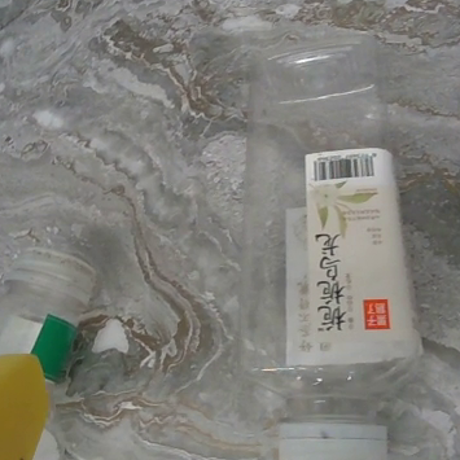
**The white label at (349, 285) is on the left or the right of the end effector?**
right

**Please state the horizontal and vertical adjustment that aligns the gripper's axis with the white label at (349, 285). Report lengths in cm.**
right by 2.3 centimeters / down by 4.4 centimeters

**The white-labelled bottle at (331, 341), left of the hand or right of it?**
right

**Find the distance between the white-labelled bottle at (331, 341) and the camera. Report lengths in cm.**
18.3 centimeters

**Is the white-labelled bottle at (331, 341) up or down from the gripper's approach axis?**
down

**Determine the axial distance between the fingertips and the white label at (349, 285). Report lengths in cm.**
8.7 centimeters

